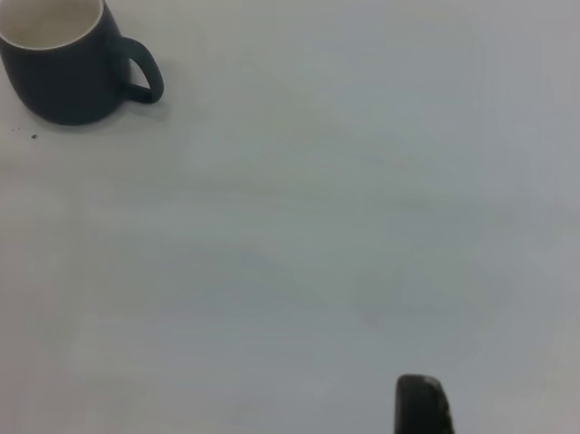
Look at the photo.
Operator: Distance of the point at x=386, y=208 from the lens (inches)?
Robot: ~21.4 inches
Operator: How far is the point at x=225, y=84 from me, looking through this camera (inches)?
Robot: ~23.9 inches
Operator: how far away is the point at x=48, y=421 from the camera in this shot
(Unit: inches)
Robot: ~18.1 inches
Operator: camera to the point at x=50, y=162 distance pls
(Unit: inches)
Robot: ~22.2 inches
Operator: Please tell me the depth of the point at x=499, y=165 as seen from the camera. (Unit: inches)
Robot: ~22.2 inches
Operator: what depth is the point at x=300, y=201 at
(Unit: inches)
Robot: ~21.5 inches
Operator: Let me know the depth of the point at x=362, y=250. (Unit: inches)
Robot: ~20.6 inches
